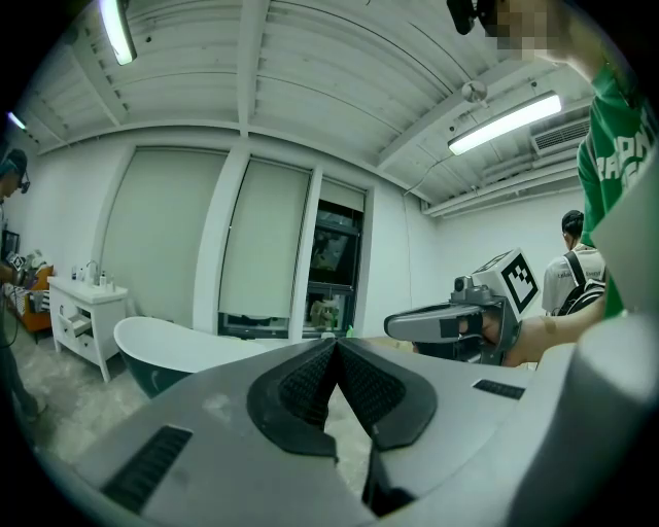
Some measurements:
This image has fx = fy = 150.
Query: Depth of point (x=339, y=265) from the viewer?
Result: 2.05 m
Query: Need to know how much deeper point (x=333, y=238) is than point (x=245, y=242).
Result: 0.52 m
Query: Point (x=425, y=329) is less than 0.3 m from camera, true?
Result: Yes
Query: what is distance of point (x=438, y=221) to the camera
Result: 2.44 m
Query: So how far away from us is point (x=390, y=247) in this picture?
Result: 2.01 m
Query: Give me the depth of point (x=374, y=326).
Result: 1.82 m
